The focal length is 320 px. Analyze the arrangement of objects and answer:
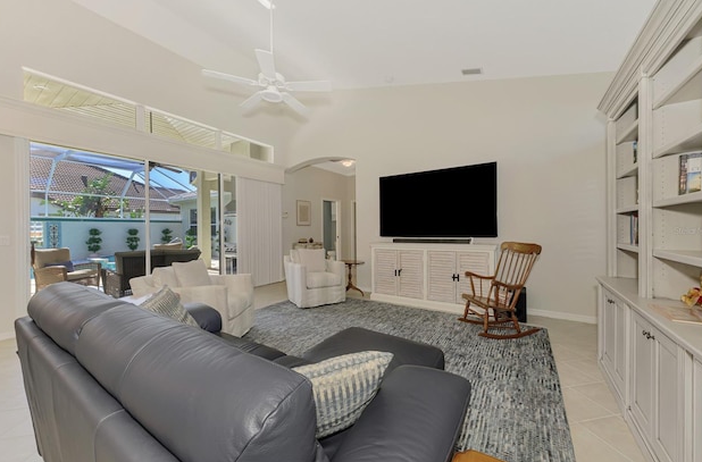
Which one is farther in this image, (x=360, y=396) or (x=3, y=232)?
(x=3, y=232)

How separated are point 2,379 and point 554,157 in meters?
6.00

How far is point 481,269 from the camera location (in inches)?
167

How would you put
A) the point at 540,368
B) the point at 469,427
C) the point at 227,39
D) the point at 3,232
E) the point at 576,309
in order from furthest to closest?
the point at 227,39
the point at 576,309
the point at 3,232
the point at 540,368
the point at 469,427

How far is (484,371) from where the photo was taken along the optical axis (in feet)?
8.37

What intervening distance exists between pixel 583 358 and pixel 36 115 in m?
6.07

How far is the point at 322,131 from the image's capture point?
630cm

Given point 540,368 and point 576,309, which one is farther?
point 576,309

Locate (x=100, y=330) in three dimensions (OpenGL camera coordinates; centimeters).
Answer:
(-77, -31, -98)

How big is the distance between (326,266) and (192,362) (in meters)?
4.52

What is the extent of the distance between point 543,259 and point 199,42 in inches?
235

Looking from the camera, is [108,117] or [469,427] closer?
[469,427]

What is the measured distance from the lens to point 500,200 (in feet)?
15.0

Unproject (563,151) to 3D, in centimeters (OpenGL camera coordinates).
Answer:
(276, 103, -416)

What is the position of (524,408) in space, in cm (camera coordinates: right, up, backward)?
(110, -113, -205)

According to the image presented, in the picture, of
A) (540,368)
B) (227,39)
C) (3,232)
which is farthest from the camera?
(227,39)

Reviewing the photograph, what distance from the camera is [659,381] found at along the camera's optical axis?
155cm

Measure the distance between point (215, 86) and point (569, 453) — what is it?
20.4 feet

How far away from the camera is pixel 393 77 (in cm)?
499

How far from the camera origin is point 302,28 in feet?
13.2

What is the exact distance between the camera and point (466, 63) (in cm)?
424

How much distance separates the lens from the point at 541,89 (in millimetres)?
4266

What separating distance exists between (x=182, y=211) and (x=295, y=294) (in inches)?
94.6
